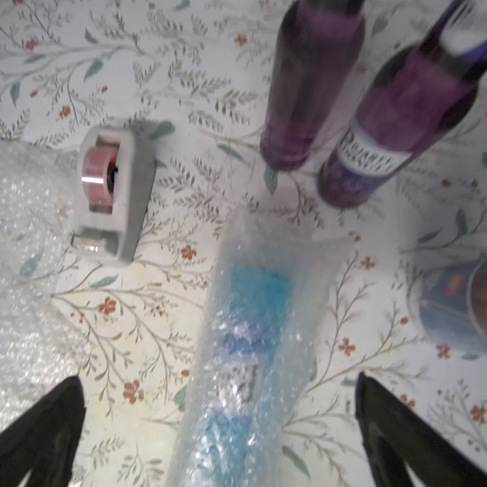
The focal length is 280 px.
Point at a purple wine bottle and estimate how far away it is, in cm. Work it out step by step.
Position in the image: (420, 95)
Opposite edges: (397, 53), (462, 118)
Apparent size = sqrt((462 - 397)^2 + (118 - 53)^2) = 92 px
Real size: about 4.8 cm
Distance from the camera = focal length * real size / apparent size = 280 * 4.8 / 92 = 14.6 cm
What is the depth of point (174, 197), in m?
0.29
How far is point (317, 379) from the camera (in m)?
0.24
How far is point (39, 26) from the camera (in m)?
0.35
